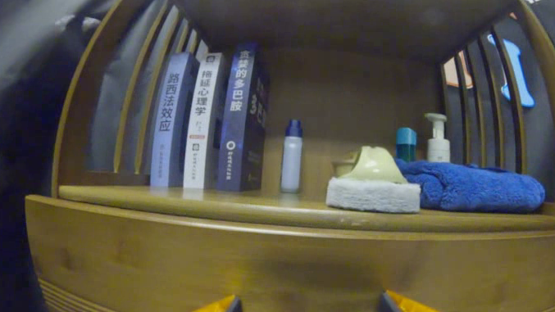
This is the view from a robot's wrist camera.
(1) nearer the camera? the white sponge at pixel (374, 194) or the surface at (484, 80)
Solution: the white sponge at pixel (374, 194)
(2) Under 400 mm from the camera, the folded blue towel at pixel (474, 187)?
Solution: yes
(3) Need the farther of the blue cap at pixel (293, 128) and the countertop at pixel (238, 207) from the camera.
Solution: the blue cap
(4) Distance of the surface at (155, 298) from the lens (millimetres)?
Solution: about 142 mm
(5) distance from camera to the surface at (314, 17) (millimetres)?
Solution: about 443 mm
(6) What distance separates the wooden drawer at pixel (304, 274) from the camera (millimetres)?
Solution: about 137 mm
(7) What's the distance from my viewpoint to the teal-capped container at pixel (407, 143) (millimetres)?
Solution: about 426 mm
